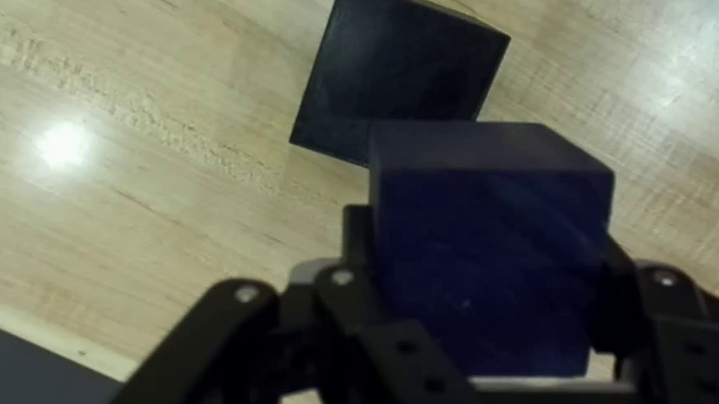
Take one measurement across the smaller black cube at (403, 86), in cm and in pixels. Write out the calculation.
Physical span ≈ 6.5 cm
Opposite edges: (316, 57), (478, 111)
Apparent span = √((478 - 316)² + (111 - 57)²) = 171 px
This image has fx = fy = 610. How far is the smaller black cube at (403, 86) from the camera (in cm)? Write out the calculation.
Depth = focal length · physical span / apparent span = 610 · 6.5 / 171 = 23.2 cm
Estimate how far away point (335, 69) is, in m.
0.228
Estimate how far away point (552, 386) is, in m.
0.096
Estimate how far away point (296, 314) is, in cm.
11.9
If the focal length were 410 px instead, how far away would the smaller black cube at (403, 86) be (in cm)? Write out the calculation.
Depth = focal length · physical span / apparent span = 410 · 6.5 / 171 = 15.6 cm
